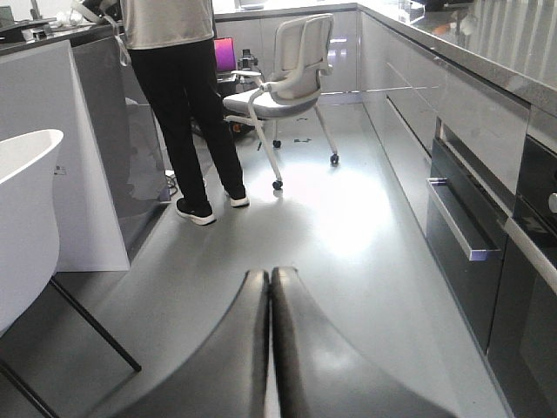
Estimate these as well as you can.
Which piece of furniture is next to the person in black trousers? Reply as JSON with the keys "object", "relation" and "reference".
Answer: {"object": "chair on casters", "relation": "next to", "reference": "person in black trousers"}
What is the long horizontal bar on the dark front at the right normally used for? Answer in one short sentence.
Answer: It is a handle for pulling the dark front open.
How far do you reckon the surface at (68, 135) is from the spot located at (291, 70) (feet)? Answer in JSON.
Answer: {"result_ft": 4}
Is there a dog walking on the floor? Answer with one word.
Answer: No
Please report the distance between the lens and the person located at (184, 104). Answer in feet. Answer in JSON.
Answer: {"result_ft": 6}
